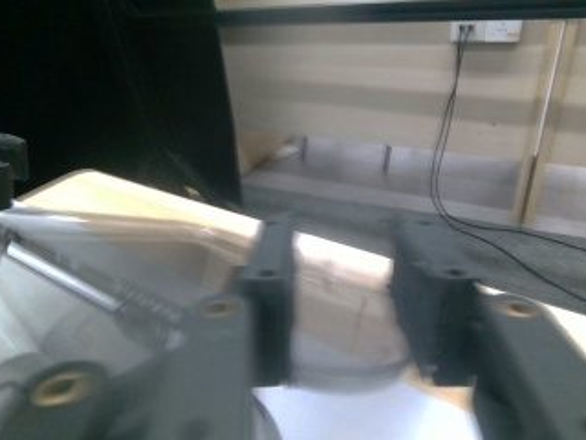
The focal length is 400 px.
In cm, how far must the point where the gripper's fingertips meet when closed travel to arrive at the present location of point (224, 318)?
5.3

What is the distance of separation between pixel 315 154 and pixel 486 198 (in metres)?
0.822

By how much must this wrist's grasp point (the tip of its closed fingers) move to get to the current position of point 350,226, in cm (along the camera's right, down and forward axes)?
(19.8, 1.7, 133.6)

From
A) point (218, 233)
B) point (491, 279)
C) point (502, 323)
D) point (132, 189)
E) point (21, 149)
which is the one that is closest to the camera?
point (502, 323)

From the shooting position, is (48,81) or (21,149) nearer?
(21,149)

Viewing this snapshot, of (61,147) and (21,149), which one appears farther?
(61,147)

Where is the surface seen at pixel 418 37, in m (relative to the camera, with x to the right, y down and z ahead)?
(0.360, -0.522, 1.120)

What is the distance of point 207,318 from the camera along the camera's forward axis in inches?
2.61

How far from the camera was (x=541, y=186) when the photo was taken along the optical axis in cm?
119.7

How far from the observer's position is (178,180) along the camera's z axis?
1457mm

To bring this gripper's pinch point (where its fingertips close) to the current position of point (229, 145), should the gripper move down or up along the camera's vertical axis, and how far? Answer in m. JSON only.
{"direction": "up", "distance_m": 0.242}

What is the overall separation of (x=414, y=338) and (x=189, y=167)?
1418mm

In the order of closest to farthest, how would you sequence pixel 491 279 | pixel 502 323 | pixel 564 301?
pixel 502 323 → pixel 564 301 → pixel 491 279

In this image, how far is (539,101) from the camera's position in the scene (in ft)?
3.463

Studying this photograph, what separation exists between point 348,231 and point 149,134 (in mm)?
767

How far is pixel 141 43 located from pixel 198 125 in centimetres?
28.9

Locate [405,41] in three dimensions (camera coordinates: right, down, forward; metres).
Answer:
(0.330, -0.523, 1.146)

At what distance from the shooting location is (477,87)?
1.106 m

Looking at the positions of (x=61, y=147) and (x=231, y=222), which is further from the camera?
(x=61, y=147)

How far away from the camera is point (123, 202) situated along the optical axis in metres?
0.428

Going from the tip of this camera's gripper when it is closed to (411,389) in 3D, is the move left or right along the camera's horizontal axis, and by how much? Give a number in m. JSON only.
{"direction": "right", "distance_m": 0.043}

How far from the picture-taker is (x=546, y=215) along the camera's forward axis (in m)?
1.322

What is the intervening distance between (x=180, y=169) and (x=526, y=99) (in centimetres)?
111.2

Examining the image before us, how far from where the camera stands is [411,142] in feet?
4.337

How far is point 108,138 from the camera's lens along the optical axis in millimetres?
1346

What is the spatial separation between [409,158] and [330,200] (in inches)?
17.56

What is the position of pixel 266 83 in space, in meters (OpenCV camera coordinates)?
(-0.098, -0.512, 1.495)
